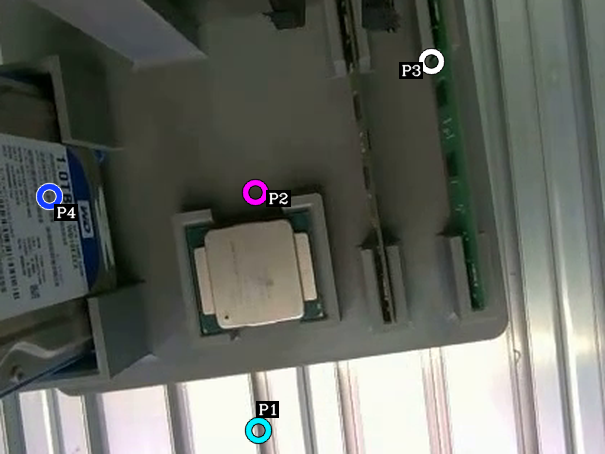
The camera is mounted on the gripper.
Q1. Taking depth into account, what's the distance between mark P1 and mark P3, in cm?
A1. 18.4 centimetres

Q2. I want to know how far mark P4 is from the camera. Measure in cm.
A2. 21.5 centimetres

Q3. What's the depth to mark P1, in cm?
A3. 26.7 centimetres

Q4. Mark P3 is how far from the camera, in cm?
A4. 23.7 centimetres

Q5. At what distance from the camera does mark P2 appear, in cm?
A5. 25.4 centimetres

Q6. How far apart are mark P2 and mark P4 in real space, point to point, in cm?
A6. 8.1 centimetres

